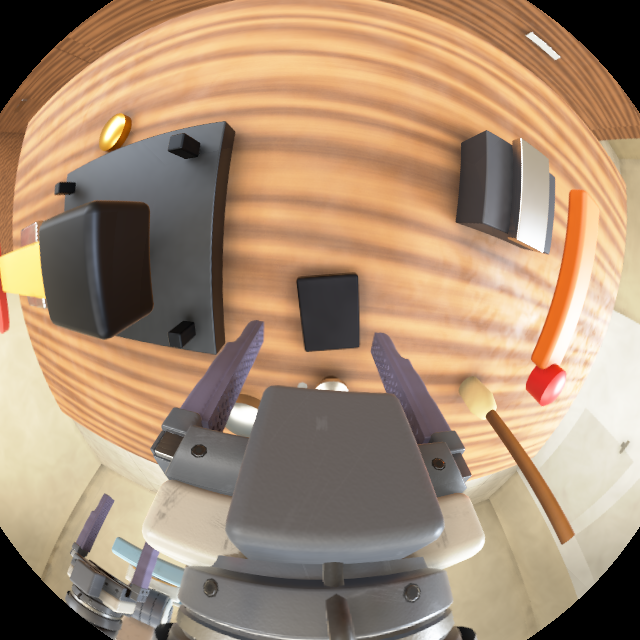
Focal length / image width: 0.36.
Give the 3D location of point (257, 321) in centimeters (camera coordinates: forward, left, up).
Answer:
(16.0, 4.5, -0.1)

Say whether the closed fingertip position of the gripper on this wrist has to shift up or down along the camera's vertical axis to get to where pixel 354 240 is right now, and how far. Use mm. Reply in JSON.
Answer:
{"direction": "up", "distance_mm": 90}

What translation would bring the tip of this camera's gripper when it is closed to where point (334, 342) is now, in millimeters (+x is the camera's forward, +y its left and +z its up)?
(70, -16, -11)

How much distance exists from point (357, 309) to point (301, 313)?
5.6 cm

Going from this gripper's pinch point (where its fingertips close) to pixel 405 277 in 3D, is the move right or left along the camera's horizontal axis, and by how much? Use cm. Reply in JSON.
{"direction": "right", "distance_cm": 9.1}

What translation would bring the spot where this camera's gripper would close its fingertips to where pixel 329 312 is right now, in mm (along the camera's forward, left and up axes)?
(58, -10, 20)

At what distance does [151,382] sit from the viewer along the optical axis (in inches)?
11.12

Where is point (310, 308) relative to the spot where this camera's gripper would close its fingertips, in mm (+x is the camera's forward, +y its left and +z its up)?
(56, 8, 24)

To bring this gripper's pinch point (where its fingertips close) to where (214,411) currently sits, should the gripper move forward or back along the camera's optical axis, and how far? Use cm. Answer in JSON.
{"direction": "back", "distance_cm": 9.1}

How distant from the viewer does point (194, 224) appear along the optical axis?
17.9 centimetres

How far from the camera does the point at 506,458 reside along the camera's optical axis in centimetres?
39.5

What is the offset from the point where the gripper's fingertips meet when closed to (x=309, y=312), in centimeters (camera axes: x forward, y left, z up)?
(5.8, 0.9, 2.0)

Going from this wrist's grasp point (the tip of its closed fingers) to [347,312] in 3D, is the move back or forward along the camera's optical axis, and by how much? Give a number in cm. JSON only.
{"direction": "forward", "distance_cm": 5.8}

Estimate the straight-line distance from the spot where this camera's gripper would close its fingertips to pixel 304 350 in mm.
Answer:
94

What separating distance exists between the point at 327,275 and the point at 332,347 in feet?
0.248

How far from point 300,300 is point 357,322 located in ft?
0.201

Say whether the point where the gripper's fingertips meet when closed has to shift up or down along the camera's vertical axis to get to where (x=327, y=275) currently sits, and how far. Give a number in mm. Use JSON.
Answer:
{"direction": "up", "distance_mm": 55}

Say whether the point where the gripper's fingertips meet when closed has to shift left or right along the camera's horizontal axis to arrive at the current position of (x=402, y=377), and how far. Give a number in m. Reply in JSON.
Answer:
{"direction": "right", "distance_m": 0.044}

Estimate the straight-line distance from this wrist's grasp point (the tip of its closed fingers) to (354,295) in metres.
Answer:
0.072

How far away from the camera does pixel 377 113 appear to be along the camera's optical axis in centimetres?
16.1
